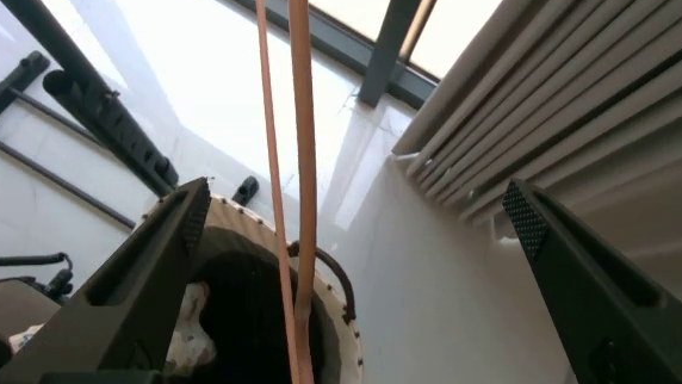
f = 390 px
Work out which of the spot at pixel (138, 4) and the spot at pixel (61, 161) is closer to the camera. Answer in JSON.
=> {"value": "spot at pixel (61, 161)"}
Would the spot at pixel (395, 134) be more than 200 centimeters from the camera in this shot? Answer in JSON.
=> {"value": false}
From the camera's point of view, is the spot at pixel (432, 54) more than 60 centimeters away? Answer in JSON.
=> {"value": true}
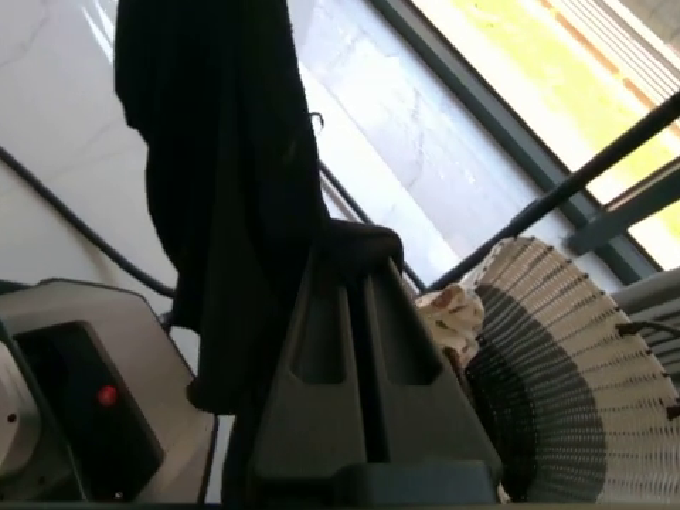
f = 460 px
Work out which of the spot at pixel (652, 400) and the spot at pixel (364, 94) is closer to the camera. Answer in JSON.
=> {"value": "spot at pixel (652, 400)"}
Would the spot at pixel (72, 57) be more than 70 centimeters from the camera in this shot? Answer in JSON.
=> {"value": true}
From the camera's point of view, is the spot at pixel (24, 230) more than 39 centimeters away? Answer in JSON.
=> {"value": true}
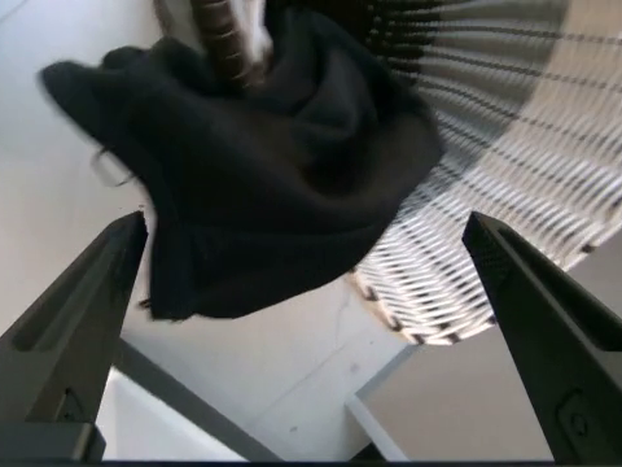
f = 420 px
Work out which of the spot at pixel (293, 405) and the spot at pixel (158, 337) is closer to the camera. Answer in JSON.
=> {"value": "spot at pixel (158, 337)"}
Would the spot at pixel (599, 65) be more than 20 centimeters from the camera in this shot? Answer in JSON.
=> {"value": true}
From the camera's point of view, is the spot at pixel (586, 162) more than 20 centimeters away? Answer in JSON.
=> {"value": true}
